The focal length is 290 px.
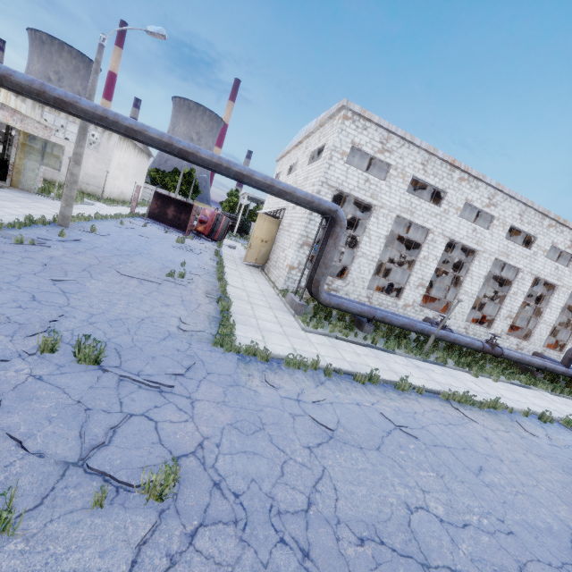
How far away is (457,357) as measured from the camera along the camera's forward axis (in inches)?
630

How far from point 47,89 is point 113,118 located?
199cm

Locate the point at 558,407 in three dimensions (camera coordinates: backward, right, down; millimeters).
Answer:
(-13812, 13143, 5849)

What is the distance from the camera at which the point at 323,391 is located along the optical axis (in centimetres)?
718

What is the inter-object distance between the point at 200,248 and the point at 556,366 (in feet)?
86.9

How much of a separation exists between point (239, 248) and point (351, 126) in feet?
67.3

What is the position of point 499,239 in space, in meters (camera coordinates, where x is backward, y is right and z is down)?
(-20.64, 15.38, -3.32)

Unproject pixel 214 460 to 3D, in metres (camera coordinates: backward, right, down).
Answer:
(-4.05, -1.02, 2.48)

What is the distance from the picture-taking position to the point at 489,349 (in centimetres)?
1697

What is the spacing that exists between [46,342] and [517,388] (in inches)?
753

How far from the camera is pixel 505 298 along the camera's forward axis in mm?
22344

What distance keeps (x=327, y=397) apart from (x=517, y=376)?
51.8ft

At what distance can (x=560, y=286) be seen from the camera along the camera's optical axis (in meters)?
23.2

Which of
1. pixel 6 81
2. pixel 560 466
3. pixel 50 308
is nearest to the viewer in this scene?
pixel 50 308

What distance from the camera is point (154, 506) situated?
10.5ft

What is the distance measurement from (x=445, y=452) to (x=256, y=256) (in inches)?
720

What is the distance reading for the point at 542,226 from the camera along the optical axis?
21.2 m

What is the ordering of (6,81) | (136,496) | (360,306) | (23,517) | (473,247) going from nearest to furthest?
(23,517)
(136,496)
(6,81)
(360,306)
(473,247)

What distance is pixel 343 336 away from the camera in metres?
12.7

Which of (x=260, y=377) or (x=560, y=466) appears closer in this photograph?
(x=260, y=377)

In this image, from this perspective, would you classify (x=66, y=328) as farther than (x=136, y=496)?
Yes

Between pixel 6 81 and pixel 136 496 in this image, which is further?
pixel 6 81

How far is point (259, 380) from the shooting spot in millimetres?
6605
